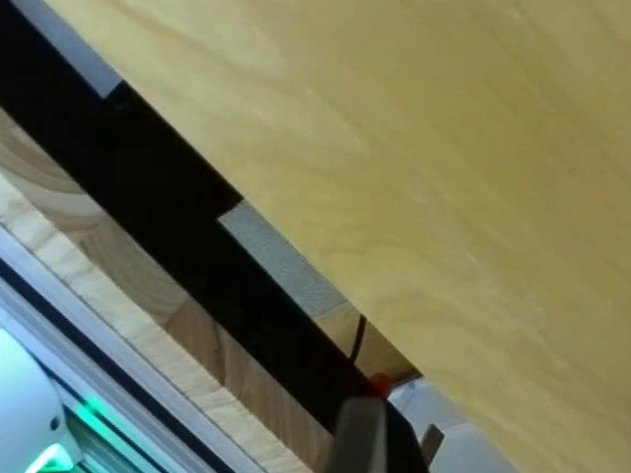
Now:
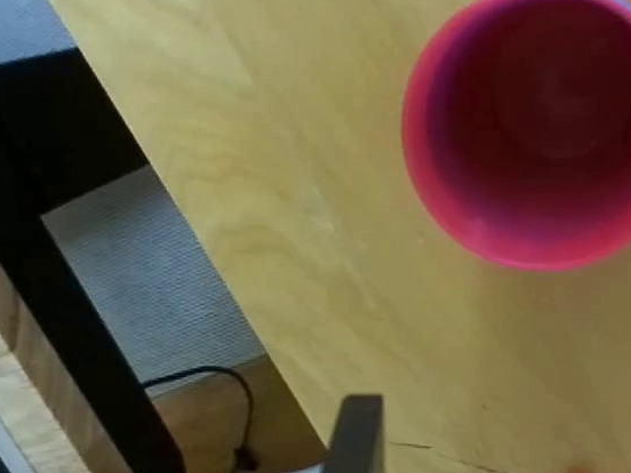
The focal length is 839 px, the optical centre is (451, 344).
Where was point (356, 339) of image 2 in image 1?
[550, 398]
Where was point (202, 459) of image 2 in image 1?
hidden
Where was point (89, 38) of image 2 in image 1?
[184, 121]
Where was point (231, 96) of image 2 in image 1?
[349, 165]
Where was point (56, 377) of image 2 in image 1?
[269, 394]
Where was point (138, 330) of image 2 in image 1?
hidden
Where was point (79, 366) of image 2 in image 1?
[290, 372]
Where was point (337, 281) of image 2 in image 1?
[517, 344]
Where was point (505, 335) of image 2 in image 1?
out of view
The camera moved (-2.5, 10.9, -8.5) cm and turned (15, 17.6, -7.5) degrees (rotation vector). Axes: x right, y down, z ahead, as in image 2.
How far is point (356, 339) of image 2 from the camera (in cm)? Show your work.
In image 1: (550, 398)
Lens distortion: small
With the camera's turn undone = (550, 398) rotated by (-15, -17.6, 7.5) degrees = (263, 627)
Disparity in y = 627 - 339 = 288 px
Pixels from centre = 627 - 344 = 283 px
Depth = (focal length * move down - pixels from centre * move ahead) / disparity = (839 * 10.9 - 283 * (-8.5)) / 288 = (9145.1 - (-2405.5)) / 288 = 11550.6 / 288 = 40.1 cm
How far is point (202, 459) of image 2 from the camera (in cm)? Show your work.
In image 1: hidden, so can't triangulate
Depth by eye: about 147.0 cm
